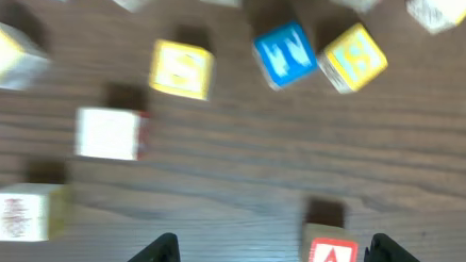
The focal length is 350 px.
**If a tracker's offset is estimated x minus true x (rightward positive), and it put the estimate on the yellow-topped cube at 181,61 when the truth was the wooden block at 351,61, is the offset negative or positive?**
negative

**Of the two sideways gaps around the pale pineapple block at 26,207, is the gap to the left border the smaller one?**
yes

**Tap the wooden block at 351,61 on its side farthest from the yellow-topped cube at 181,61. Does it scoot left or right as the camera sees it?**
left

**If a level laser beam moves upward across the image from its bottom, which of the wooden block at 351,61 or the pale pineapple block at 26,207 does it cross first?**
the pale pineapple block

